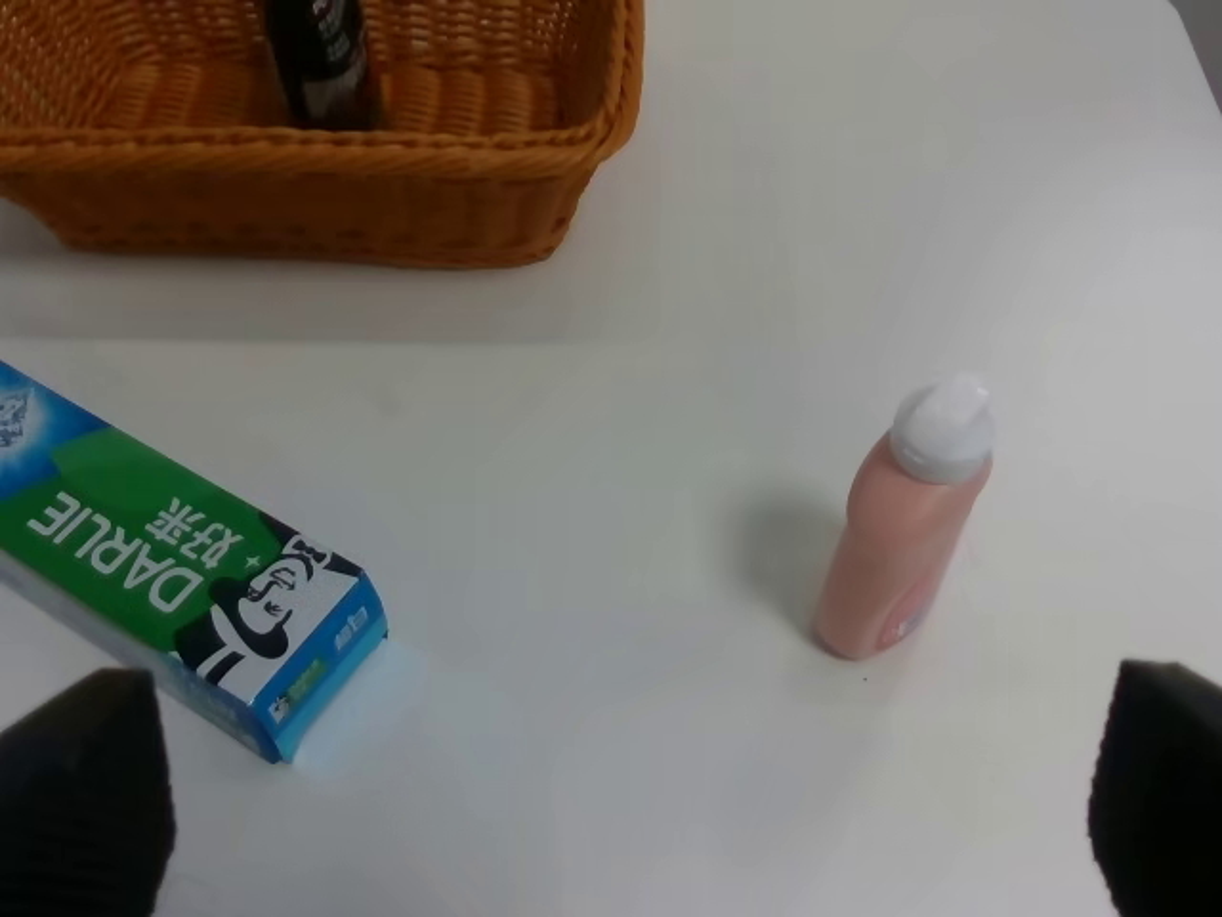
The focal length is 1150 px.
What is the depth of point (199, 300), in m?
0.502
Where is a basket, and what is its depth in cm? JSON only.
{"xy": [306, 199], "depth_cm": 45.9}
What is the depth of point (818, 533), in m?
0.429
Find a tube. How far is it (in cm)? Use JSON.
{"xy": [317, 48], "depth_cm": 47.6}
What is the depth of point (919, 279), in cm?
50.6
